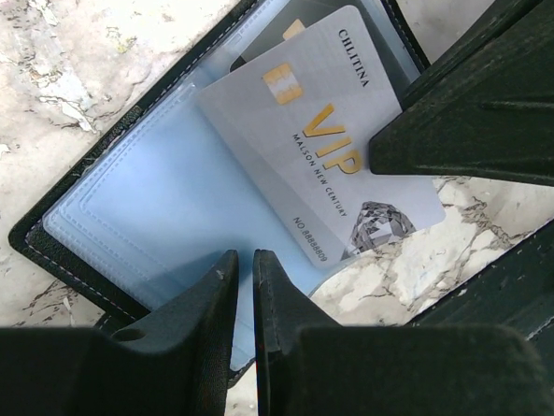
The distance between the lens and the spot at pixel (x=531, y=128) is 12 cm.
The depth of the spot at pixel (x=519, y=148) is 12 cm.
The distance between the lens and the spot at pixel (x=94, y=190) is 13 cm.
Between the spot at pixel (x=210, y=47) and the spot at pixel (x=94, y=190), the distance is 6 cm.
By my estimate, the spot at pixel (x=140, y=11) is 13 cm from the camera.
Measured from the camera, the spot at pixel (x=195, y=48) is 14 cm away.
The estimated depth of the spot at pixel (x=210, y=47) from the camera is 14 cm.
The spot at pixel (x=128, y=147) has a depth from the camera of 13 cm.
